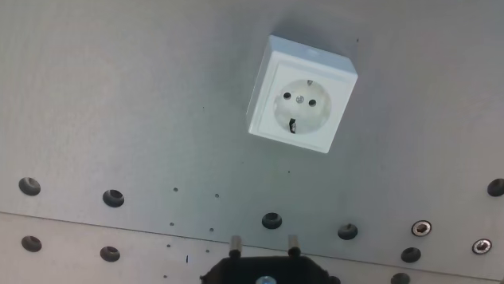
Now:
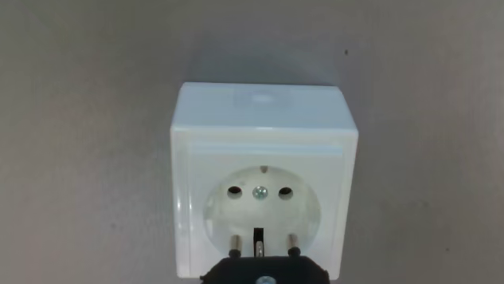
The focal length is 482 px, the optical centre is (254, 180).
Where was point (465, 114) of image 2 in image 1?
[409, 90]
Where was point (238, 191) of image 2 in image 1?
[289, 96]
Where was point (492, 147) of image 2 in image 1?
[419, 112]
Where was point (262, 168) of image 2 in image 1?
[309, 82]
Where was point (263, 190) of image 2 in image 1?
[301, 98]
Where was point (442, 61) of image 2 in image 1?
[404, 58]
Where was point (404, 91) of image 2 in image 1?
[381, 69]
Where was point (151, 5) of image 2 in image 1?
out of view
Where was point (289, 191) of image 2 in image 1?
[314, 102]
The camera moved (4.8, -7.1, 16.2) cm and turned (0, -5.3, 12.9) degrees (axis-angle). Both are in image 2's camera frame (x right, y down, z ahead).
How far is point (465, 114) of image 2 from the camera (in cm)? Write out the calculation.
Same point in image 1: (409, 90)
Lens distortion: small
With the camera's turn undone = (409, 90) rotated by (0, 5.3, -12.9) degrees = (434, 49)
Disparity in y = 49 - 114 = -65 px
Pixels from centre = 49 - 180 = -131 px
Depth = (focal length * move down - pixels from centre * move ahead) / disparity = (482 * (-7.1) - (-131) * 16.2) / (-65) = (-3422.2 - (-2122.2)) / (-65) = -1300 / (-65) = 20.0 cm
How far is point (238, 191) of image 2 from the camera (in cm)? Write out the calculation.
Same point in image 1: (289, 96)
Lens distortion: small
With the camera's turn undone = (289, 96) rotated by (0, 5.3, -12.9) degrees = (314, 84)
Disparity in y = 84 - 191 = -107 px
Pixels from centre = 84 - 180 = -96 px
Depth = (focal length * move down - pixels from centre * move ahead) / disparity = (482 * (-7.1) - (-96) * 16.2) / (-107) = (-3422.2 - (-1555.2)) / (-107) = -1867 / (-107) = 17.4 cm
